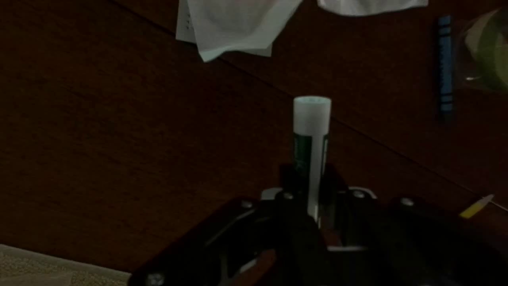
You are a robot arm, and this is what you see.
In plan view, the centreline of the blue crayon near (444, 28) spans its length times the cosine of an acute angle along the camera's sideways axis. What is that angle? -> 79 deg
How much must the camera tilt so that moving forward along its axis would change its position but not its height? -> 74 deg
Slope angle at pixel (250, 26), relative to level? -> 17 deg
